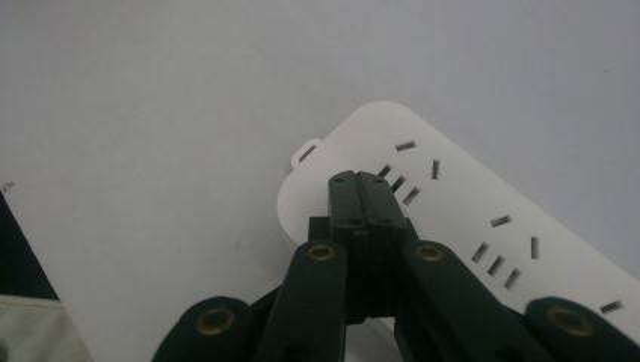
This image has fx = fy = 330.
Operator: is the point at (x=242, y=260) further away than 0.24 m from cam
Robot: no
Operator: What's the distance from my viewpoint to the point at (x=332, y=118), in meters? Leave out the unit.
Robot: 0.161
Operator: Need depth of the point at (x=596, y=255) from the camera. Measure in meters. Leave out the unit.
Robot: 0.111
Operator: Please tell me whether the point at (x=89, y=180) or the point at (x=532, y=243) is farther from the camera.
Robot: point at (x=89, y=180)
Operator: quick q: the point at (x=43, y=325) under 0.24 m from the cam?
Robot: yes
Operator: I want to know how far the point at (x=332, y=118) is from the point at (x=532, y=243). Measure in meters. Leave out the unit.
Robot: 0.098
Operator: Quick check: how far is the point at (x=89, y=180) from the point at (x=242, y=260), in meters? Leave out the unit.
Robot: 0.078
